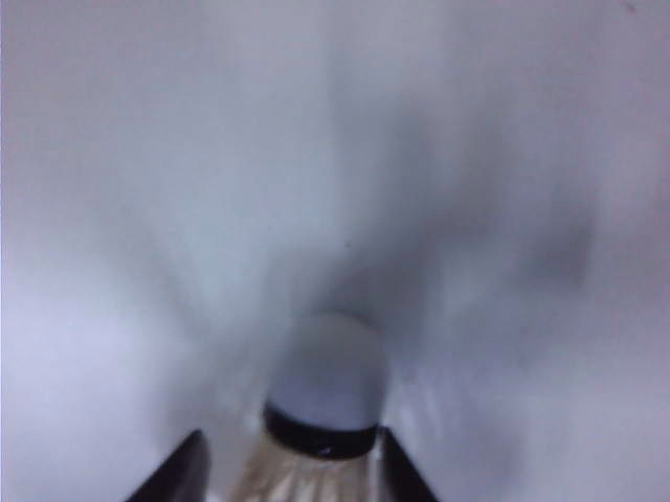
(1) Distance between end-effector fingertips and the shuttlecock? A rough figure will do.
Solution: Around 2 cm.
